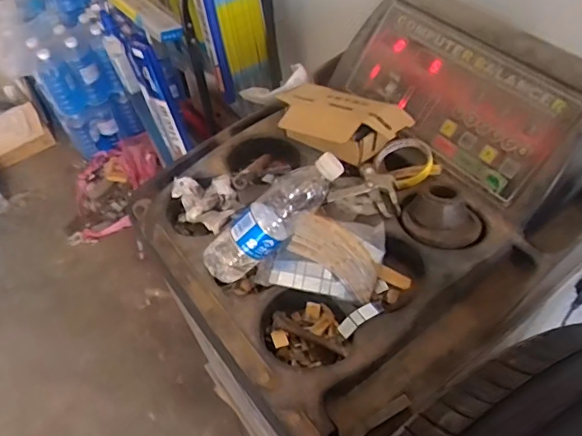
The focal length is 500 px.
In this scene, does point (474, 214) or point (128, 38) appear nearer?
point (474, 214)

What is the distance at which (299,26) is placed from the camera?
4.131 feet

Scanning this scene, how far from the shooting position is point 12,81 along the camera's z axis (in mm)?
1825

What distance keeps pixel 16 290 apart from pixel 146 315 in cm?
48.5

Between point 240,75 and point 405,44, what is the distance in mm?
593

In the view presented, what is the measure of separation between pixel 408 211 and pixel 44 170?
5.548ft

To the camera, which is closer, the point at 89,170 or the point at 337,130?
the point at 337,130

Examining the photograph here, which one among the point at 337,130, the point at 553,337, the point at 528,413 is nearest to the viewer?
the point at 528,413

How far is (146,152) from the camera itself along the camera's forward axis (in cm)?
181.9

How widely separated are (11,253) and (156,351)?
0.684m

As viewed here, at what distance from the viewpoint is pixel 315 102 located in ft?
2.453

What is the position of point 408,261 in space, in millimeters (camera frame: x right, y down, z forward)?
(155, 57, 664)

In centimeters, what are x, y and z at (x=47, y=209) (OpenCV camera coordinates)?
(-89.3, -3.2, 179.3)

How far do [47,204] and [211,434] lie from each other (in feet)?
3.416

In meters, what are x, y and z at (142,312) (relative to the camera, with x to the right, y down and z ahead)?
(-0.461, 0.293, 1.532)

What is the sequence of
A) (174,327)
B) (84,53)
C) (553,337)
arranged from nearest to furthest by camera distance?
(553,337) < (174,327) < (84,53)

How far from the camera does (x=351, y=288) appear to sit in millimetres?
644

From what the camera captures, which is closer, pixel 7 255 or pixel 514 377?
pixel 514 377

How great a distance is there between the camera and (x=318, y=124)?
0.707 m

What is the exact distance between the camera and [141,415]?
1.368m

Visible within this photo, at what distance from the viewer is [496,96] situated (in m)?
0.674

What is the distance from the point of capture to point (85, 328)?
152.5cm

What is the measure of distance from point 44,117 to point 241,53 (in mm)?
1124
